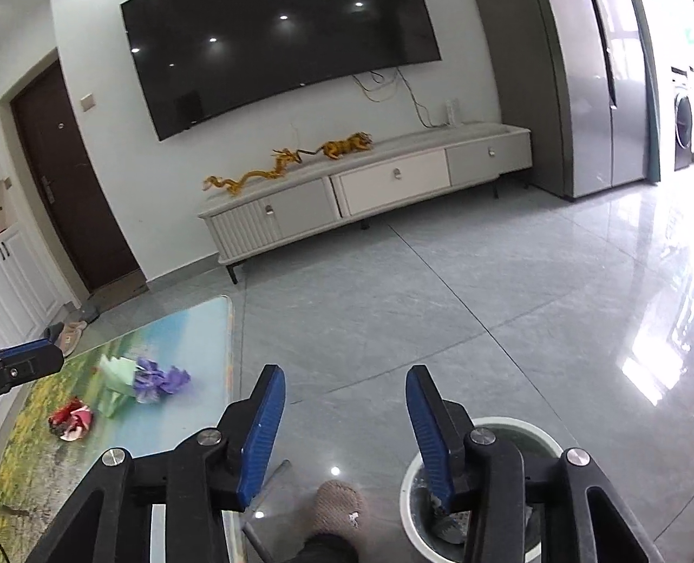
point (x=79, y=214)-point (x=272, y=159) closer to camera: point (x=272, y=159)
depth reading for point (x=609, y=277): 1.0 m
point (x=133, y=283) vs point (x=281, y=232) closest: point (x=281, y=232)
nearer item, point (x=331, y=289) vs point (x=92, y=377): point (x=92, y=377)
